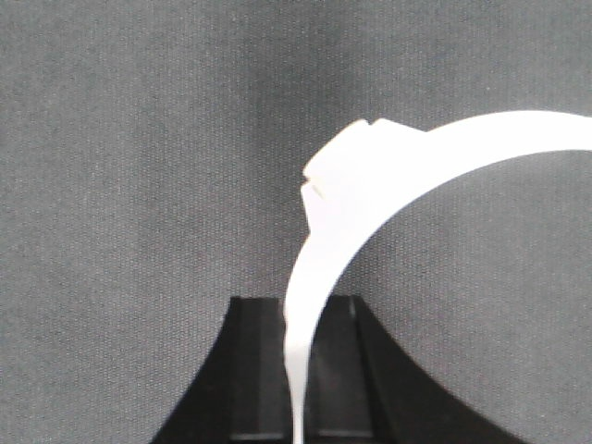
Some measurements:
(1) Any idea how far the point at <250, 317> is from the point at <111, 271> in cm? Number only.
Solution: 18.0
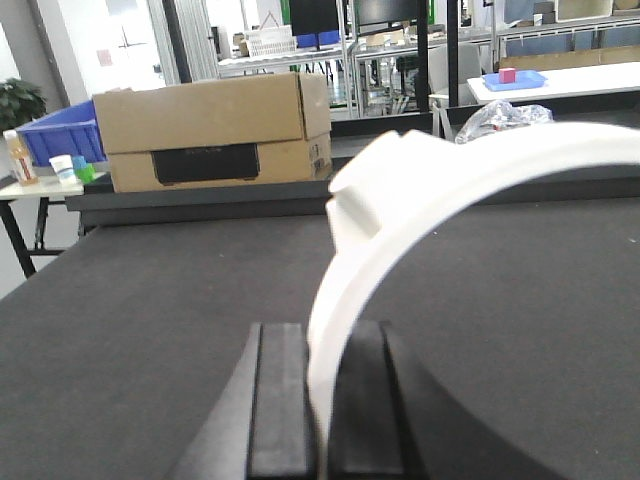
(2) Any idea how far the point at <261, 275> is from the point at <368, 191> in cm? Number only.
Solution: 75.3
